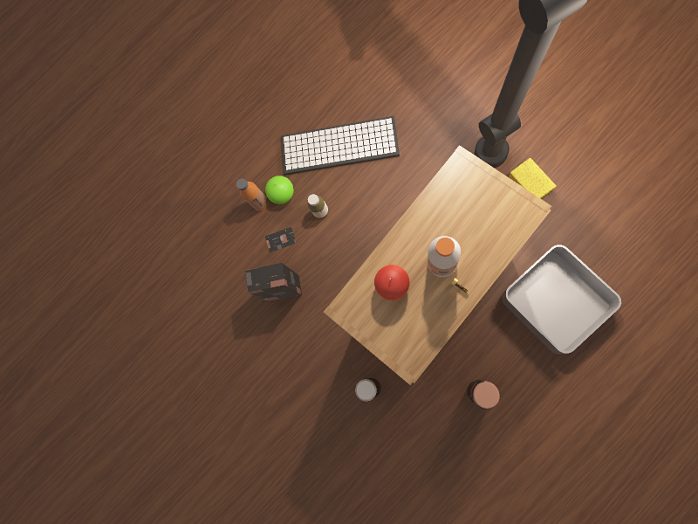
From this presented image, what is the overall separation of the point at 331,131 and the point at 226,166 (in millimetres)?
353

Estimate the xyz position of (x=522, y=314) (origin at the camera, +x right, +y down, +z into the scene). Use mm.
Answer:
(442, 135, 1212)

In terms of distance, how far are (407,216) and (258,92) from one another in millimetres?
877

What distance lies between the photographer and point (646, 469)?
115.6cm

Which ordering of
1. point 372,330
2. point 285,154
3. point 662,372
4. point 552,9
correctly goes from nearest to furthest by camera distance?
point 552,9 → point 372,330 → point 662,372 → point 285,154

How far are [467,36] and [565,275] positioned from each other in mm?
797

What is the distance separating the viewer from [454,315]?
88.0 cm

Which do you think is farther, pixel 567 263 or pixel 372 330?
pixel 567 263

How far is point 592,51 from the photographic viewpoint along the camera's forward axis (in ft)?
4.613

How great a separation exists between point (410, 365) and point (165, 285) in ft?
2.962

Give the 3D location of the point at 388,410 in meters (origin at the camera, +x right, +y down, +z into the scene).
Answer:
(0.107, 0.401, 1.277)

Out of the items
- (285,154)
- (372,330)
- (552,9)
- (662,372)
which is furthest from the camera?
(285,154)

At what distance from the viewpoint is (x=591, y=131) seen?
4.446ft

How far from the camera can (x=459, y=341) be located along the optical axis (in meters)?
1.288

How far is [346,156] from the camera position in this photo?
143.7 centimetres

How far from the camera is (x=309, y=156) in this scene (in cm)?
146.0

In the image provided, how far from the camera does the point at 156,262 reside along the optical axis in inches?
58.21

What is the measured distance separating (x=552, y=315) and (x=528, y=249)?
19.0cm

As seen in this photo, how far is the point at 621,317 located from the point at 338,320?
2.634 feet

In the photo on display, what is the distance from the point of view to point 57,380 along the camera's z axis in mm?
1445

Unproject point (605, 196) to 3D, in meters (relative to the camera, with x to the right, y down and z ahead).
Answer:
(0.710, -0.182, 1.311)

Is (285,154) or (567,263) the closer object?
(567,263)

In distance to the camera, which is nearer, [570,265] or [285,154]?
[570,265]
